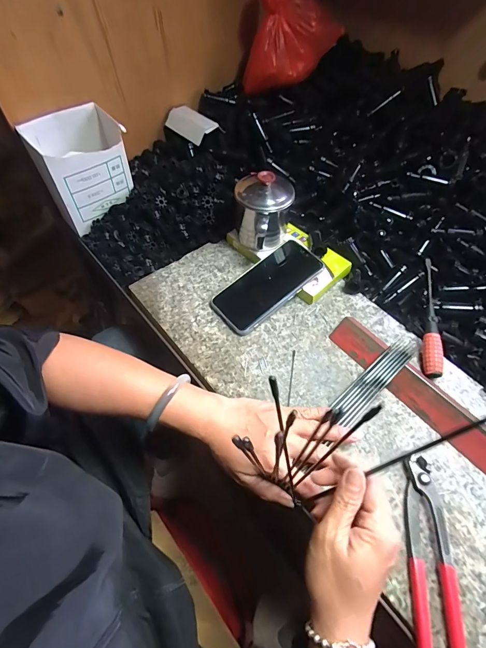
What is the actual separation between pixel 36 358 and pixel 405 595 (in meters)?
0.391

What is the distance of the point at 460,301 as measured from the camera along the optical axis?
1.469 feet

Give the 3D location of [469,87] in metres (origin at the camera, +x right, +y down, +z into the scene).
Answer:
(0.359, -0.375, 0.529)

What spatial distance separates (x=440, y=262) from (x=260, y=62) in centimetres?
44.0

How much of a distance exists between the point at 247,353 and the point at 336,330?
0.400 ft

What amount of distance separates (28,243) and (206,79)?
68.0cm

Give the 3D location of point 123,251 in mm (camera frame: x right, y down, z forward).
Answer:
(-187, -114, 522)

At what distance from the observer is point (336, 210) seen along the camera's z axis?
51.9cm

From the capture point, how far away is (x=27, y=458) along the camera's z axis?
0.279 metres

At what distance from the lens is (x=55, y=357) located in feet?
1.041

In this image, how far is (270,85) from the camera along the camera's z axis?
58.0 cm

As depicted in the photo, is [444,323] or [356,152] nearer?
[444,323]

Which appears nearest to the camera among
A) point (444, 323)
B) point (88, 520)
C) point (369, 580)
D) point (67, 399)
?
point (369, 580)

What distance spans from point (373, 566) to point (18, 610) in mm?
228

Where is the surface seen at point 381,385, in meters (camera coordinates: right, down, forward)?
(0.161, 0.071, 0.388)

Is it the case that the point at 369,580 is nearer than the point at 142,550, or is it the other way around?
the point at 369,580

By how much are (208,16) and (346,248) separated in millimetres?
431

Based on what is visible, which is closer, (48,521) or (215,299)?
(48,521)

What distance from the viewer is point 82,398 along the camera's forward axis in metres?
0.328

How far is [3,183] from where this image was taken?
84.1 centimetres

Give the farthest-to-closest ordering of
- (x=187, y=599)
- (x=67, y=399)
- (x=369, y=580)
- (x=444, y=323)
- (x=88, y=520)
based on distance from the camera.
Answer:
(x=444, y=323) → (x=187, y=599) → (x=67, y=399) → (x=88, y=520) → (x=369, y=580)

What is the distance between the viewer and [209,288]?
49.3 centimetres

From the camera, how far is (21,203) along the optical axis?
882 mm
